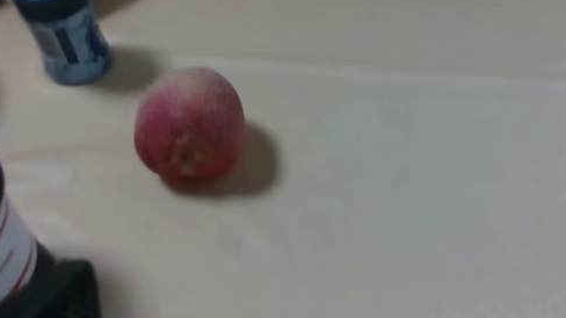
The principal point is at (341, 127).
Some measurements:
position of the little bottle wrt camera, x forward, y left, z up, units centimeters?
(46.5, 18.7, 7.2)
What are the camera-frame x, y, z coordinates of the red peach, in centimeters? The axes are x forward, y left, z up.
(41.4, 8.9, 0.2)
